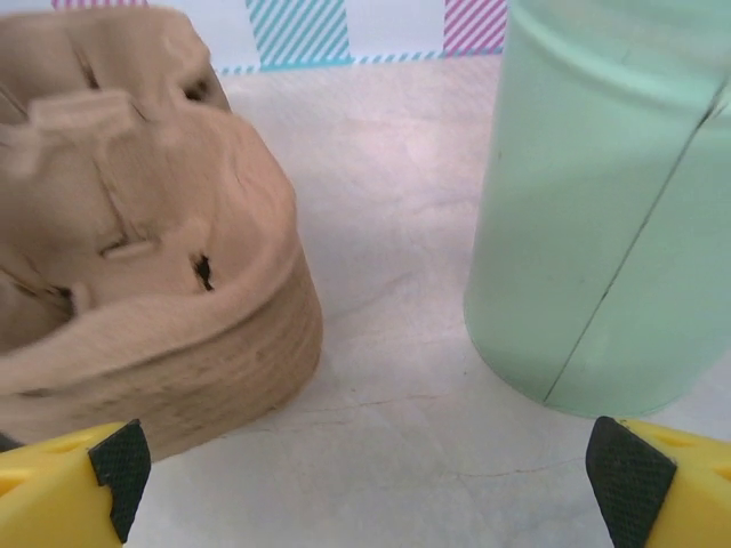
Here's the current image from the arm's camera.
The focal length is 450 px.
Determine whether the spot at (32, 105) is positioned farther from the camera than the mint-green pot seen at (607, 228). yes
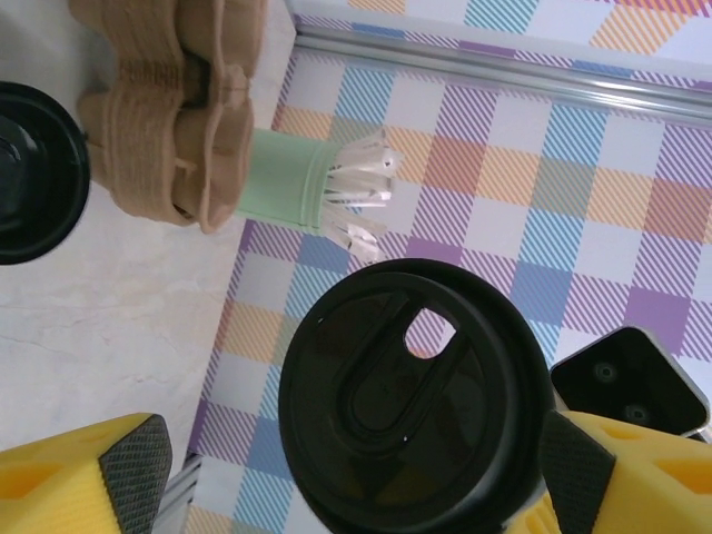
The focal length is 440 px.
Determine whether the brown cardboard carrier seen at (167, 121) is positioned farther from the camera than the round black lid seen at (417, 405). yes
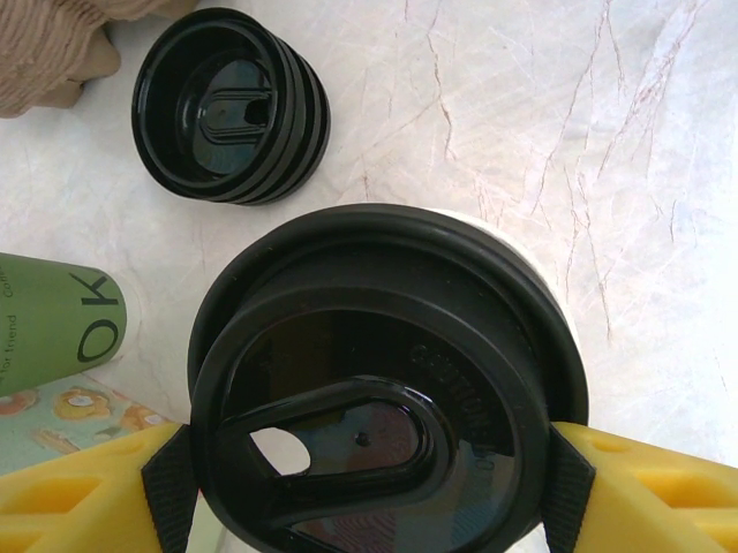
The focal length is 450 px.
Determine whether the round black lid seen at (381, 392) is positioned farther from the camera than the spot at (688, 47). no
